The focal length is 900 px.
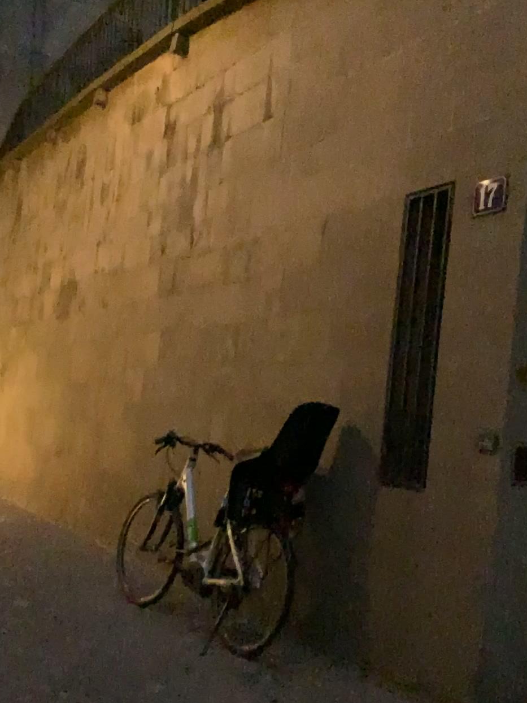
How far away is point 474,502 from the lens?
376 centimetres

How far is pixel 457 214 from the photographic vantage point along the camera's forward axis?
4109 millimetres

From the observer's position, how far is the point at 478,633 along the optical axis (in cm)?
365

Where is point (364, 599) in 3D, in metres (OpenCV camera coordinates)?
(0.50, 1.23, 4.43)

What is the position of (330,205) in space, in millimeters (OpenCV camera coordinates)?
(367, -800, 5026)

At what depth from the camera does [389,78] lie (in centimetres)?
472

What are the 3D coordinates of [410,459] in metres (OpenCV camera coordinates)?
(0.71, 0.52, 4.30)

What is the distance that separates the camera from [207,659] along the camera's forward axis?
4.36m

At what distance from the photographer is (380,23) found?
489 cm

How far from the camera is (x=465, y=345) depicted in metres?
3.95

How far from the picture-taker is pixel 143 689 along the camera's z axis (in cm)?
392

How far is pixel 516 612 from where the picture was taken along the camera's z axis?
146 inches
